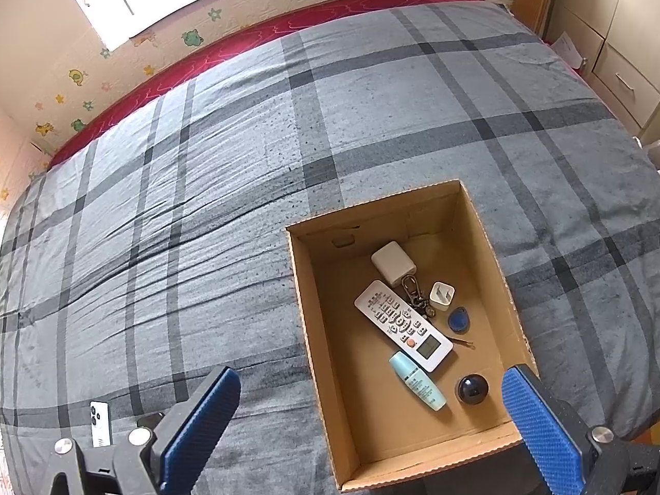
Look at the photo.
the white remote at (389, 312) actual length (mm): 133
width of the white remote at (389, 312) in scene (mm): 46
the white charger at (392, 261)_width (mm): 44
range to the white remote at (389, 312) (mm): 400
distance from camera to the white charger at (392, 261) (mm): 422
